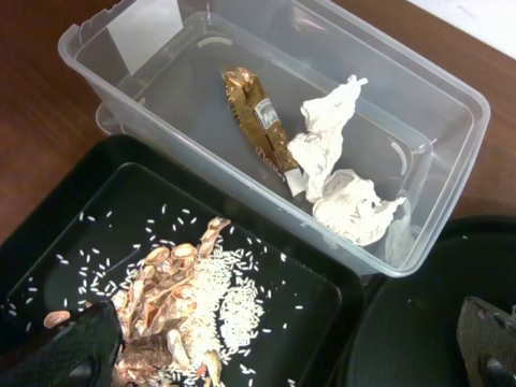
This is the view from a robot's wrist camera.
end effector to the black tray at (507,261) axial (cm): 23
lateral correction for the black tray at (507,261): right
